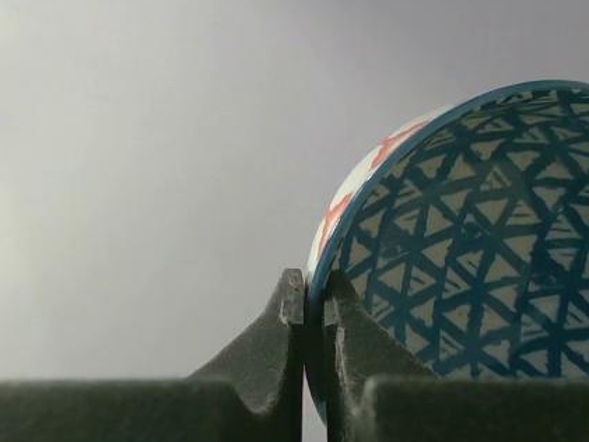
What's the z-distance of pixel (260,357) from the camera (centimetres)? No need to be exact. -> It's 9 cm away.
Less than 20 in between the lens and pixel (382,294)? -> yes
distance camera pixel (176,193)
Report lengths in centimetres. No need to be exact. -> Its depth is about 59 cm.
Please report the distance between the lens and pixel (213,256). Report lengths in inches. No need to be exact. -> About 23 in.
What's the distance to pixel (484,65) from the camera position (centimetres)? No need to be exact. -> Maybe 45 cm.
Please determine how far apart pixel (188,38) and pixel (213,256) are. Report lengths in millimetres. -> About 224 mm.
